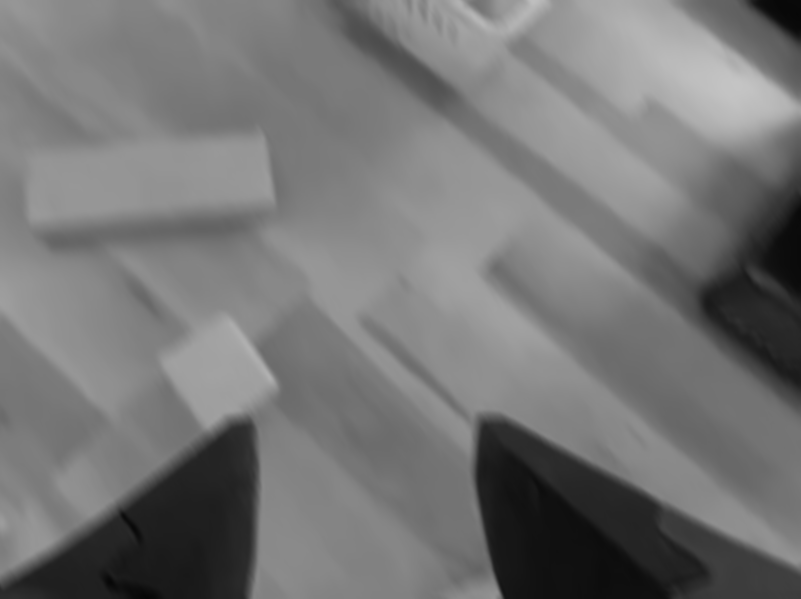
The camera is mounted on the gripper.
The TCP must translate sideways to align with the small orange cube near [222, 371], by 3.9 cm to the left.
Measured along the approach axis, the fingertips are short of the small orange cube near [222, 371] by 11.6 cm.
